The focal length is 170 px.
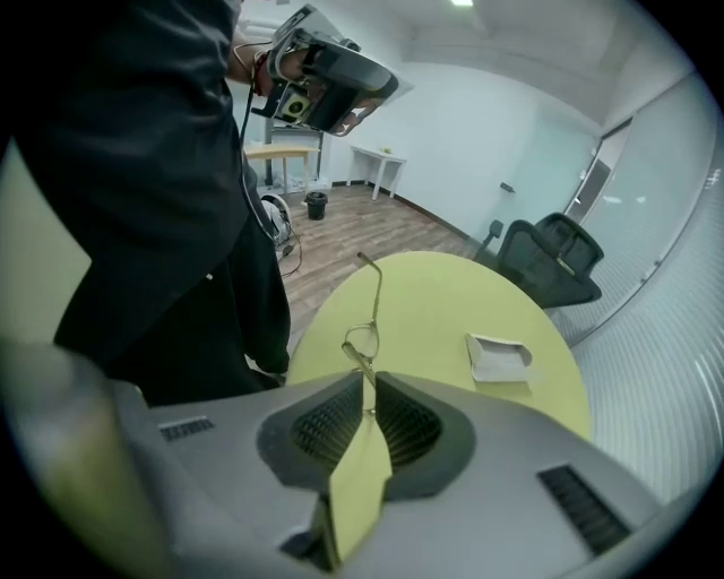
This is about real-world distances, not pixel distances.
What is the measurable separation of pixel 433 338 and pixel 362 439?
0.653 ft

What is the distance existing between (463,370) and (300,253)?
1517mm

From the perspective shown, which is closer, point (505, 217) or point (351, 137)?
point (505, 217)

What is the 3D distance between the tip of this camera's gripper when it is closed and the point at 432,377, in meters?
0.194

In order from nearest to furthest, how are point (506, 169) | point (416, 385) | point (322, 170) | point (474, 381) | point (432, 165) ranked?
point (416, 385)
point (474, 381)
point (506, 169)
point (432, 165)
point (322, 170)

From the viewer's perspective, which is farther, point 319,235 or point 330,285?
point 319,235

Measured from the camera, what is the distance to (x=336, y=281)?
1364 millimetres

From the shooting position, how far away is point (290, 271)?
1310 millimetres

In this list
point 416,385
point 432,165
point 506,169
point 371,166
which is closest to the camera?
point 416,385

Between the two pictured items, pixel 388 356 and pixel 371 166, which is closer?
pixel 388 356

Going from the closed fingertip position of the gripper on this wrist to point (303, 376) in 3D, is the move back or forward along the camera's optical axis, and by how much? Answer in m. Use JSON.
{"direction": "forward", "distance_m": 0.099}

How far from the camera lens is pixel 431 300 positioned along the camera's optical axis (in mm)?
356

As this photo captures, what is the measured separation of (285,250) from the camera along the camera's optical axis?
55.56 inches

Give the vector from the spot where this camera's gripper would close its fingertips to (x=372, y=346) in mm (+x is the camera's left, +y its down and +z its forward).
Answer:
(-14, 41, 151)

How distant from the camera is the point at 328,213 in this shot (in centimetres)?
209.2

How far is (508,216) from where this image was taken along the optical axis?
1.837 meters

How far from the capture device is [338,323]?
0.270m

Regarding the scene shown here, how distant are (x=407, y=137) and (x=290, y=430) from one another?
134.68 inches

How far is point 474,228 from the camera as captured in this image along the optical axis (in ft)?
7.452

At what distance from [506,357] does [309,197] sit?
2.103m

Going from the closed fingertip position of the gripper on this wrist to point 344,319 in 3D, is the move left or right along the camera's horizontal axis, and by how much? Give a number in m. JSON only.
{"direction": "left", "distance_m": 0.032}

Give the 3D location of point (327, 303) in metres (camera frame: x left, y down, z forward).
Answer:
(0.071, 0.029, 0.290)

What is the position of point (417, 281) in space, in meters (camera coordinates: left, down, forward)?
(-0.117, -0.014, 0.389)

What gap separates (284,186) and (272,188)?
0.273m

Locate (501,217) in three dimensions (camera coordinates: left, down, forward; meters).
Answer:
(-1.864, -0.972, 1.911)

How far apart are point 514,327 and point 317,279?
1.260m

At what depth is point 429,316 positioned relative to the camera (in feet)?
1.064
